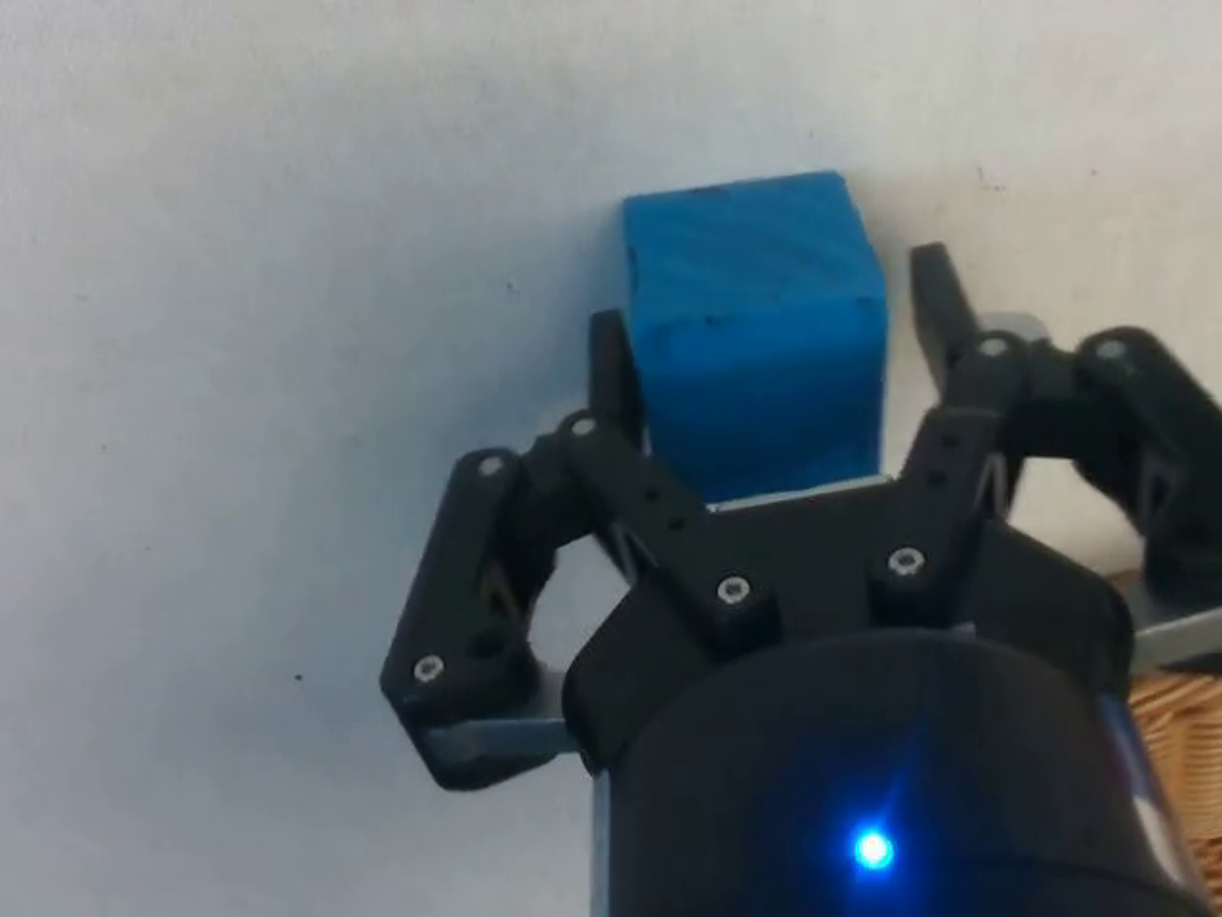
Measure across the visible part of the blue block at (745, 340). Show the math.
True size ≈ 4.8 cm
Endpoints: (635, 355), (887, 321)
Size in the image = sqrt((887 - 635)^2 + (355 - 321)^2) = 254 px
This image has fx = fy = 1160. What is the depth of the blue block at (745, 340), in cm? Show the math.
Depth = focal length * true size / size in the image = 1160 * 4.8 / 254 = 21.9 cm
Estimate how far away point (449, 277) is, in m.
0.269
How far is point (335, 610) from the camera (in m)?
0.341
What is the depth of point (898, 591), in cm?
13.4
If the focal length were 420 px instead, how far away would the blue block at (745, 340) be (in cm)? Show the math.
Depth = focal length * true size / size in the image = 420 * 4.8 / 254 = 7.9 cm
